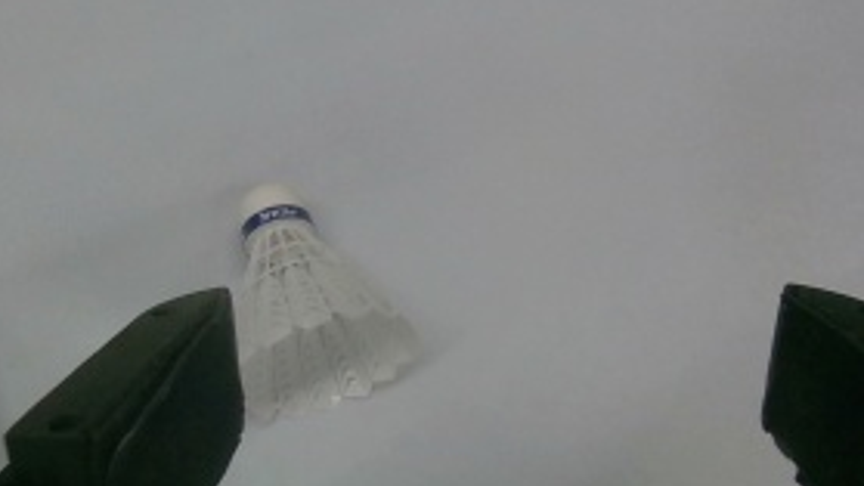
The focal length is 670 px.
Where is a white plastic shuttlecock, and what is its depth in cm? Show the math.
Position in the image: (301, 366)
Endpoints: (308, 214), (335, 401)
Apparent size = √((335 − 308)² + (401 − 214)²) = 189 px
Physical size ≈ 6.8 cm
Distance = focal length × physical size / apparent size = 670 × 6.8 / 189 = 24.1 cm
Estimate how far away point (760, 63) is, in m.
0.344
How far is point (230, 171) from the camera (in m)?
0.259
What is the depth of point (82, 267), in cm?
23.5
